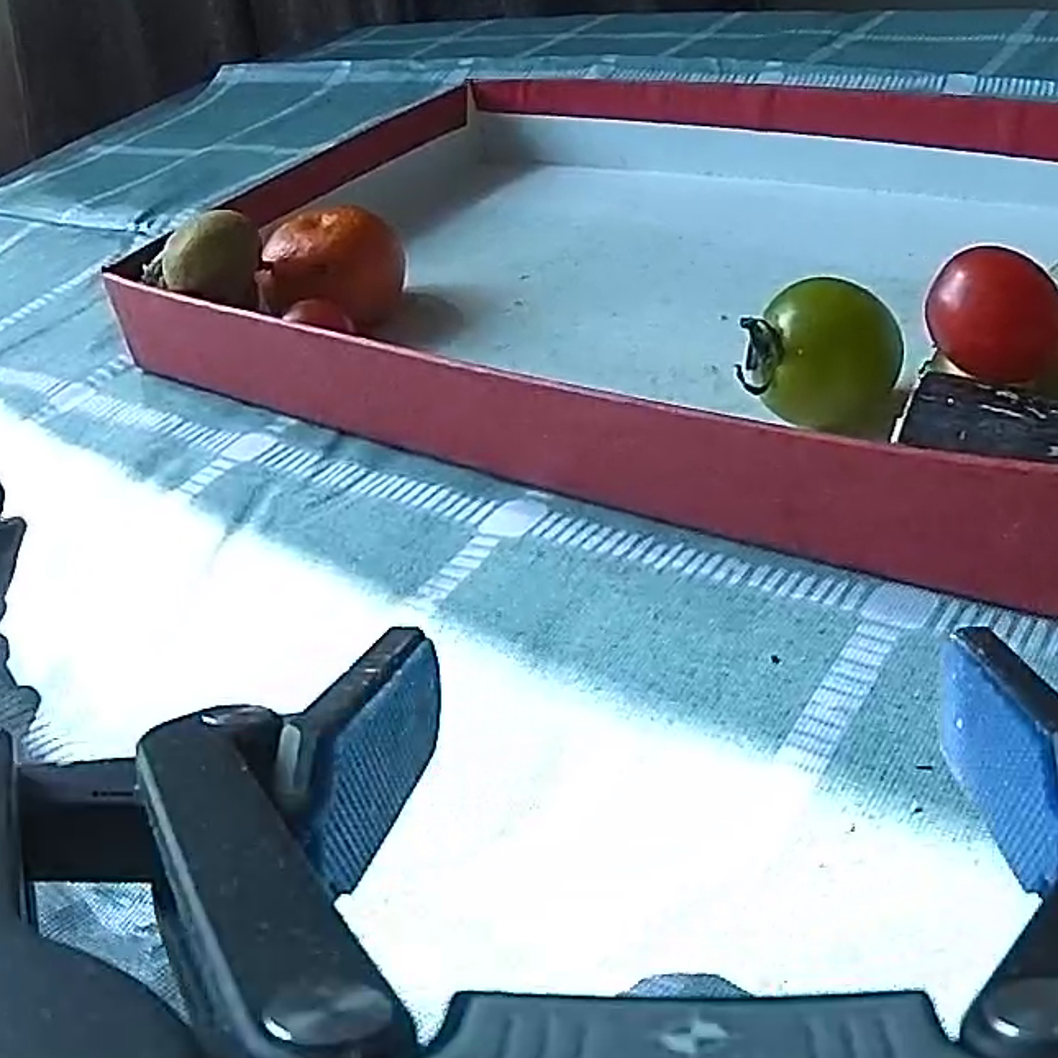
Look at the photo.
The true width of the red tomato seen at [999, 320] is 2.7 cm.
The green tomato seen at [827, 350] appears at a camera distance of 26.7 cm.
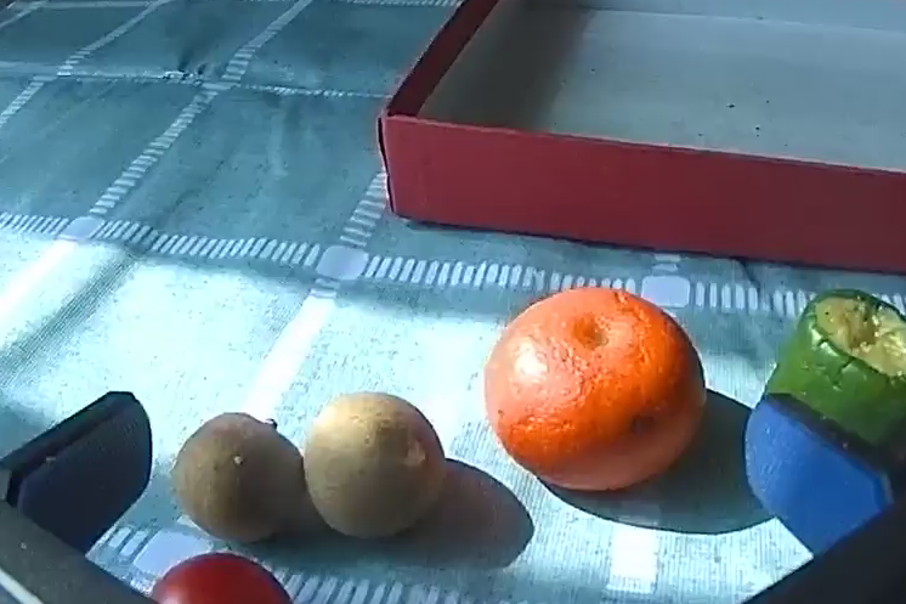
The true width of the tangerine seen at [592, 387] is 4.4 cm.
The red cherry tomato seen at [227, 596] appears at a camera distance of 13.2 cm.
